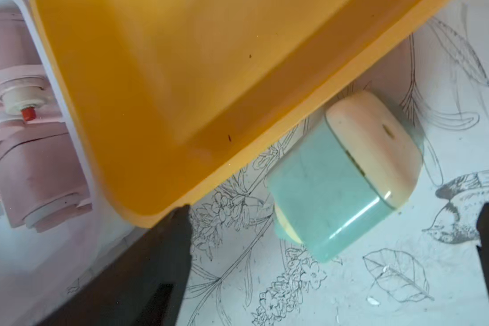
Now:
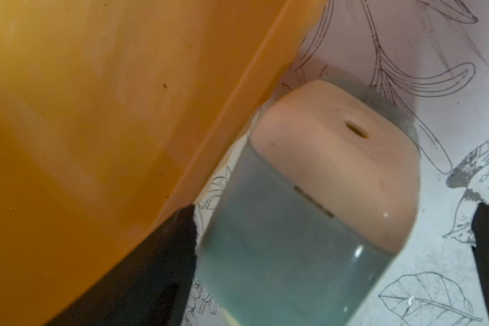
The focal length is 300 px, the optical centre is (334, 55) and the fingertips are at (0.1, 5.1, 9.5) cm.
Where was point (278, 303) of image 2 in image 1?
[316, 214]
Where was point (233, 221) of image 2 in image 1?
[302, 158]
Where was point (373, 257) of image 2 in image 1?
[381, 207]
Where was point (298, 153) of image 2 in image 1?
[353, 132]
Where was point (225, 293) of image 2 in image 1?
[285, 199]
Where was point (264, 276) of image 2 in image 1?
[312, 196]
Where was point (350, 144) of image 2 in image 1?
[383, 139]
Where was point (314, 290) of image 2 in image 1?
[341, 213]
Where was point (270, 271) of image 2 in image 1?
[317, 194]
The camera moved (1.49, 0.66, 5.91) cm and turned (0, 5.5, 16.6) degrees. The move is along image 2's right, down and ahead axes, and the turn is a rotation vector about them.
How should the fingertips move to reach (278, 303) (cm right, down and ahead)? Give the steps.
Match in image 1: (316, 214)
Lens distortion: small
With the camera's turn undone = (316, 214) rotated by (0, -5.5, -16.6) degrees = (334, 217)
Shift in y = 217 - 303 = -86 px
Pixels from centre = 217 - 55 = 162 px
Depth = (focal length × move down - pixels from centre × move ahead) / shift = (300 × 0.66 - 162 × 5.91) / (-86) = (198 - 957.42) / (-86) = -759.42 / (-86) = 8.8 cm
Right of the camera ≈ -1.7 cm
Down from the camera ≈ 6.8 cm
From the fingertips = (right, down, depth) - fingertips = (-1.7, 6.8, 8.8) - (0.1, 5.1, 9.5) = (-1.8, 1.7, -0.7) cm
Would the fingertips close on that exact spot? maybe
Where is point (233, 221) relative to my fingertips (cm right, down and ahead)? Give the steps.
Match in image 1: (302, 158)
Lens distortion: small
With the camera's turn undone = (302, 158) rotated by (0, -5.5, -16.6) degrees = (304, 168)
Shift in x = 304 - 233 = 71 px
Pixels from centre = 304 - 334 = -30 px
Depth = (focal length × move right - pixels from centre × move ahead) / shift = (300 × 1.49 - (-30) × 5.91) / 71 = (447 - (-177.3)) / 71 = 624.3 / 71 = 8.8 cm
Right of the camera ≈ -3.0 cm
Down from the camera ≈ 4.6 cm
From the fingertips = (right, down, depth) - fingertips = (-3.0, 4.6, 8.8) - (0.1, 5.1, 9.5) = (-3.1, -0.5, -0.7) cm
Would the fingertips close on that exact spot? maybe
